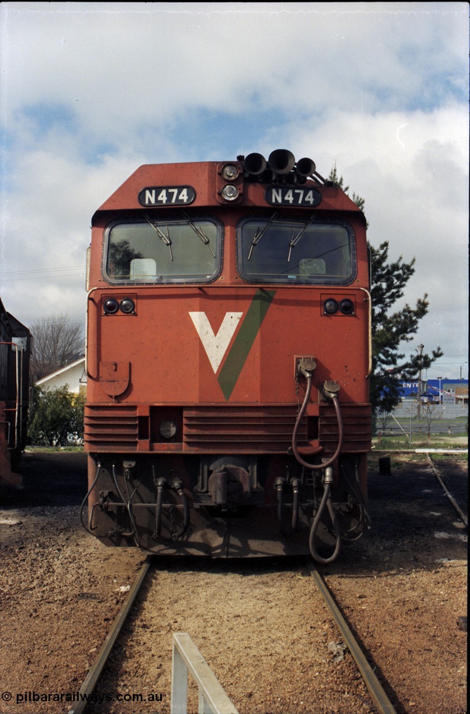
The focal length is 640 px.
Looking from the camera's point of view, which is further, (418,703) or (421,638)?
(421,638)

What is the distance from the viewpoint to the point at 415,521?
9.35 metres

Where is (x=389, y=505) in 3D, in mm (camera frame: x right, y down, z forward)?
(2593, 2490, 10766)

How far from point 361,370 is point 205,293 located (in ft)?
5.34

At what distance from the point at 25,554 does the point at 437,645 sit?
183 inches

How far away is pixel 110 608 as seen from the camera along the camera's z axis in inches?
209

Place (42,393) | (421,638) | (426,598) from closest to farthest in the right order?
(421,638) < (426,598) < (42,393)

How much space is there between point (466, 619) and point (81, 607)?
315 cm

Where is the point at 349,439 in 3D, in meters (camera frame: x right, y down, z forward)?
(1.04, 0.75, 5.83)

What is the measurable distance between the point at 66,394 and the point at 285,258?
19.5 meters

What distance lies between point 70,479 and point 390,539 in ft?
26.3

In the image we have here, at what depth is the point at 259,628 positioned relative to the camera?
15.9 feet

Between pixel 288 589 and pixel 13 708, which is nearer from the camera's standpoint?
pixel 13 708

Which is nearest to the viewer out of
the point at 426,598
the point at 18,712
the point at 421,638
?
the point at 18,712

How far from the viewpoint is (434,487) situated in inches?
508

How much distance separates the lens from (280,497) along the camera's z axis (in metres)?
5.69

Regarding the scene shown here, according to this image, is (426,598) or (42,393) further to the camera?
(42,393)

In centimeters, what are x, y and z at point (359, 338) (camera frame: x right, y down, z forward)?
(117, -17, 604)

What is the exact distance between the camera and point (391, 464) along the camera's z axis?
54.7 feet

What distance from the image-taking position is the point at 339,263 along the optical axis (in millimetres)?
6230

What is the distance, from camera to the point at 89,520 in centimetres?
603

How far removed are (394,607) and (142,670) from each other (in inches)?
92.2

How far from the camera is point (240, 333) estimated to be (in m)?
5.89
